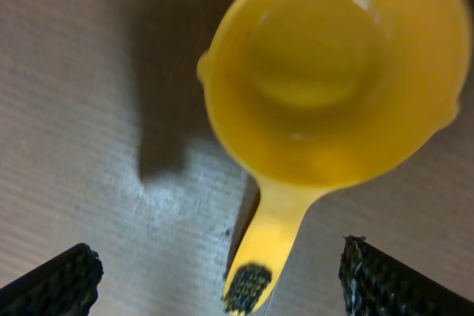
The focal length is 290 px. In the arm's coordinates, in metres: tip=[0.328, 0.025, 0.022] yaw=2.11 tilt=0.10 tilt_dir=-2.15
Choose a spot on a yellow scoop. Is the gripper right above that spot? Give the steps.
Yellow scoop: at (332, 75)
Going straight down, the gripper lands at: (220, 207)
Offset right in the picture ~ 0.039 m
Offset up in the picture ~ 0.057 m
Picture right, in the arm's axes = (cos(yaw), sin(yaw)) = (cos(2.11), sin(2.11)) = (-0.513, 0.858)
Picture up, in the arm's axes = (-sin(yaw), cos(yaw)) = (-0.858, -0.513)
Move = offset right * picture right + offset up * picture up = 0.039 * (-0.513, 0.858) + 0.057 * (-0.858, -0.513) = (-0.069, 0.004) m
Target = tip + move = (0.328, 0.025) + (-0.069, 0.004) = (0.259, 0.029) m
Distance to move = sqrt((-0.069)**2 + 0.004**2) = 0.069 m
Lined up (within 0.02 m)? 0.069 >= 0.02, so no
